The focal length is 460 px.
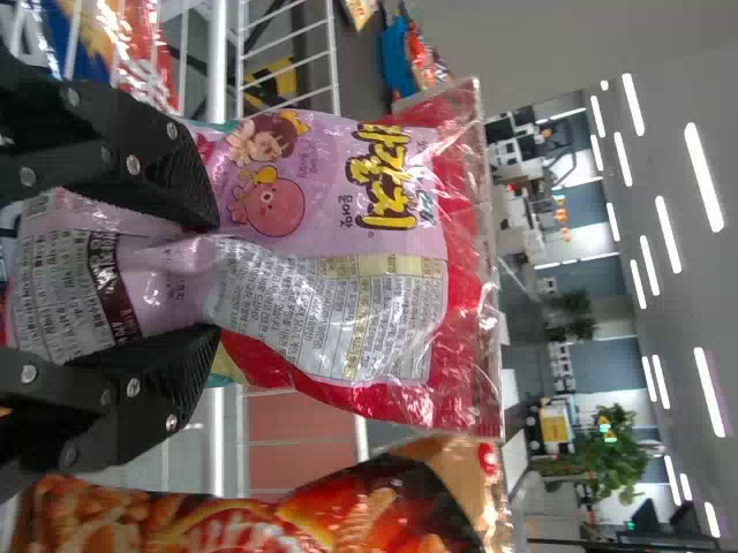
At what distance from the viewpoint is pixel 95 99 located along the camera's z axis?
0.11 meters

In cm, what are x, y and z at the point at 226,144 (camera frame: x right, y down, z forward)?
(-5.3, -4.7, 16.4)

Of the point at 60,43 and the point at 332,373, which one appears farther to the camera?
the point at 60,43

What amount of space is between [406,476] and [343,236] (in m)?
0.10

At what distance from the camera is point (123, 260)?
0.15 m

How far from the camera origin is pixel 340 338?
0.14m

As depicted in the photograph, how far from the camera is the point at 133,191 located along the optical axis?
127 millimetres

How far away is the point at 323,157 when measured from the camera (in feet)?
0.50

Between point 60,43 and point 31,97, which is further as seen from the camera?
point 60,43

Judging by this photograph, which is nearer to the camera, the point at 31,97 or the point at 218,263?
the point at 31,97

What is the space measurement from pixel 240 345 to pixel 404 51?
129.3 centimetres

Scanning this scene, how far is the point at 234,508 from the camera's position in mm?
171

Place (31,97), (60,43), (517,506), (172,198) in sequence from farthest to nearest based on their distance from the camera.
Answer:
(517,506), (60,43), (172,198), (31,97)

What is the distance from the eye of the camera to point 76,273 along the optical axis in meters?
0.15

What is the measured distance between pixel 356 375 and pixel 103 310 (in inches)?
3.31

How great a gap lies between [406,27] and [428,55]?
0.369ft

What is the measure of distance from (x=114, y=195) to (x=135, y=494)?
0.418ft

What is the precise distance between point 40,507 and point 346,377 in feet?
0.44

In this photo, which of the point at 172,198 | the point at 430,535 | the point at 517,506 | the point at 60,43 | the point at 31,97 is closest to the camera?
the point at 31,97

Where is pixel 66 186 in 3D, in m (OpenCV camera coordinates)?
(-0.079, -0.022, 0.115)

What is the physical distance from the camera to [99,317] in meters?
0.14

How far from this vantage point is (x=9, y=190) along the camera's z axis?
0.297ft

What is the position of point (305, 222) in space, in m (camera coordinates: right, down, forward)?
(-0.023, -0.017, 0.150)
